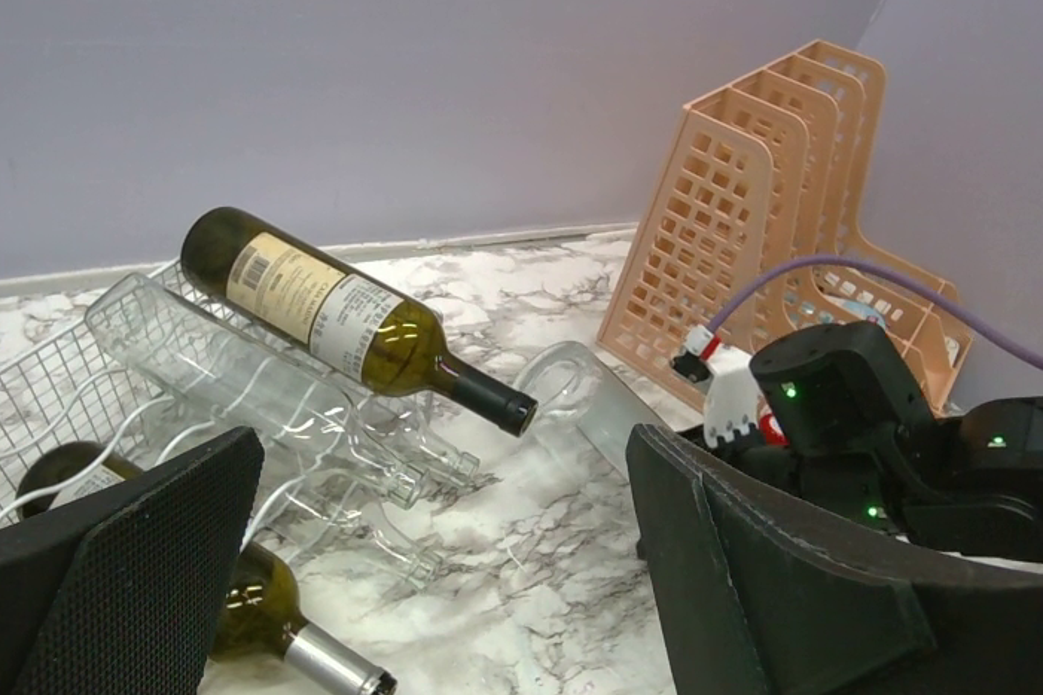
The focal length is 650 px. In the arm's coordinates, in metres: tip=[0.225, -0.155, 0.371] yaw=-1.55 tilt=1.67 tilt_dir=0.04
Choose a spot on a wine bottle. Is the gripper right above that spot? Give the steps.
Wine bottle: pixel (265, 628)
Spot straight below the gripper: below the image
Error right in the image ≈ -0.082 m
Error up in the image ≈ 0.079 m
Image right, in the arm's axes = (cos(yaw), sin(yaw)) = (cos(-1.55), sin(-1.55)) = (0.021, -1.000)
Image up, in the arm's axes = (-sin(yaw), cos(yaw)) = (1.000, 0.021)
Move = error right × image right + error up × image up = -0.082 × (0.021, -1.000) + 0.079 × (1.000, 0.021) = (0.077, 0.084) m
New position = tip + move = (0.225, -0.155) + (0.077, 0.084) = (0.302, -0.071) m
Distance to move = √(0.077² + 0.084²) = 0.114 m
Lined up (within 0.02 m)? 0.114 ≥ 0.02, so no
